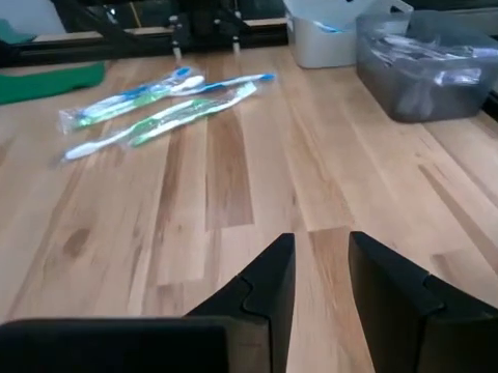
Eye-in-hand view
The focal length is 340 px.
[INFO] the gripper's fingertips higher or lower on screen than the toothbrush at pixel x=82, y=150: lower
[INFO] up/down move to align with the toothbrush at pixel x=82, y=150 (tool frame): 1.5 inches down
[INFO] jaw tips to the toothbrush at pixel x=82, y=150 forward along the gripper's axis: 10.7 inches
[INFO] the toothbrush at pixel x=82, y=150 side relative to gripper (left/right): left
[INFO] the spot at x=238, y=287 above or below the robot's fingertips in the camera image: below
